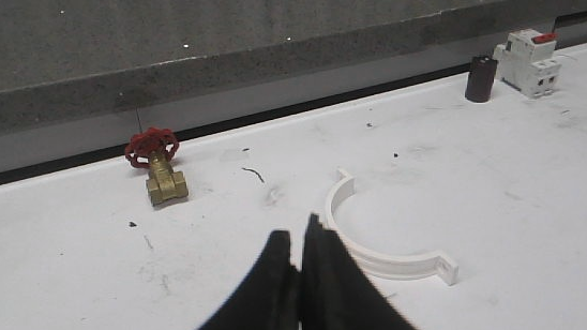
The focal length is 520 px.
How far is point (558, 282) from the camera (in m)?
0.41
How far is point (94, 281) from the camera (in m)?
0.42
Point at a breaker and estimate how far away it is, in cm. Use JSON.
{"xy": [527, 66], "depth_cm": 65.7}
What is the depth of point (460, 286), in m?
0.41
